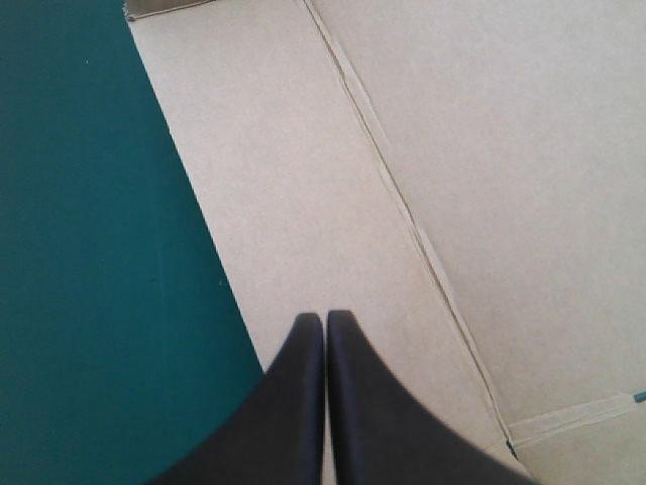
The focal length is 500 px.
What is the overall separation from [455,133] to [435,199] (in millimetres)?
36

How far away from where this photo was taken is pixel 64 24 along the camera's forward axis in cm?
34.8

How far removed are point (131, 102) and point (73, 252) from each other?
0.11 metres

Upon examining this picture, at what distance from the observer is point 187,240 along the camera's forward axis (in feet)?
1.00

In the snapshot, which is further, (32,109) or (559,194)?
(32,109)

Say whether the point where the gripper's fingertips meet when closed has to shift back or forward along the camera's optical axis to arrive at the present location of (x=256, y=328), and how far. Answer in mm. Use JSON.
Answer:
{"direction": "forward", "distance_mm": 116}

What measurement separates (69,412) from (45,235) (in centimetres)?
11.7

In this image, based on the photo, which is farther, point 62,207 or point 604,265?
point 62,207

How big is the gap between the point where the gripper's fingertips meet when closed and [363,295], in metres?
0.14

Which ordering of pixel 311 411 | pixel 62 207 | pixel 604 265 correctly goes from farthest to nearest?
pixel 62 207 > pixel 604 265 > pixel 311 411

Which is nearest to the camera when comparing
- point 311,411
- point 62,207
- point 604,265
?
point 311,411

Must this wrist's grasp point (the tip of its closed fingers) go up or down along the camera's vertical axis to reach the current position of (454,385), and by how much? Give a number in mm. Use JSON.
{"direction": "down", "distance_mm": 52}

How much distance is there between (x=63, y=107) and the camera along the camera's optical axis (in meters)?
0.34

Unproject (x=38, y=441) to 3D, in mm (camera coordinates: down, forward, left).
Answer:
(146, 328, 182)

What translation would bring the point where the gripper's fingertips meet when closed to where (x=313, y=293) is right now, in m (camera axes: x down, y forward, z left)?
(0.006, 0.127, 0.004)

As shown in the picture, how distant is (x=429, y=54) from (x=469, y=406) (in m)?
0.18

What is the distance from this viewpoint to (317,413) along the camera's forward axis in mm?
81

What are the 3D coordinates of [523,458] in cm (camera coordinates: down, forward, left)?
(11.4, 23.9, -9.7)

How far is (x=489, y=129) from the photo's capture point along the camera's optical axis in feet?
0.84

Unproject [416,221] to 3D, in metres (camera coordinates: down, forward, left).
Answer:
(0.002, 0.263, -0.051)

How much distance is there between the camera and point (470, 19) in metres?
0.26

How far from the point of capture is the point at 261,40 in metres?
0.28

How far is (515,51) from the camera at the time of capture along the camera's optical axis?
0.25 meters

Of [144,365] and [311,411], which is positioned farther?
[144,365]

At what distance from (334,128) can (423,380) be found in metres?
0.14

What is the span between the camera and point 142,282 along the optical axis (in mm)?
313
